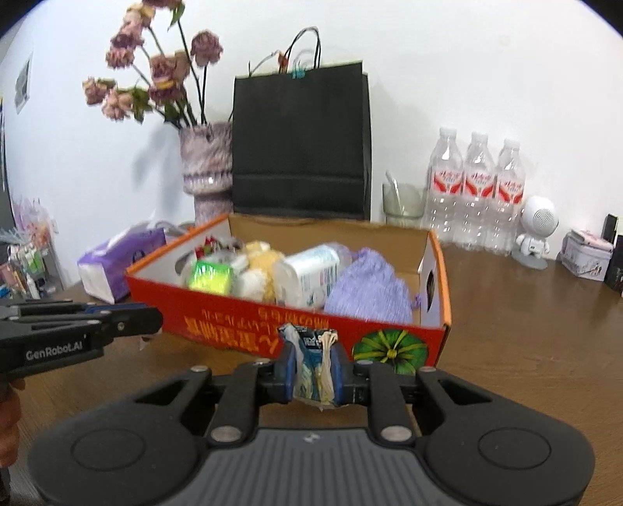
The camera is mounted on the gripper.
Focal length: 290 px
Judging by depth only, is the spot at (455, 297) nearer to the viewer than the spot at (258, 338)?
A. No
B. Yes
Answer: A. No
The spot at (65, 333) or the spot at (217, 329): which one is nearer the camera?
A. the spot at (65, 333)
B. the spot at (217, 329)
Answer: A. the spot at (65, 333)
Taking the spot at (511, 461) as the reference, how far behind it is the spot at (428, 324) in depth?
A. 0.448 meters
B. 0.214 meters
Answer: B. 0.214 meters
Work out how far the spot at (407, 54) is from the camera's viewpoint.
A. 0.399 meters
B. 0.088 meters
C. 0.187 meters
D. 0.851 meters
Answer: A. 0.399 meters
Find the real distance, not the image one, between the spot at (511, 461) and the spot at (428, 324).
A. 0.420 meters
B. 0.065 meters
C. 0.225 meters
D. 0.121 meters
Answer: C. 0.225 meters
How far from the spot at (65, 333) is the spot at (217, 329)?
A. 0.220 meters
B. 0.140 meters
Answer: B. 0.140 meters
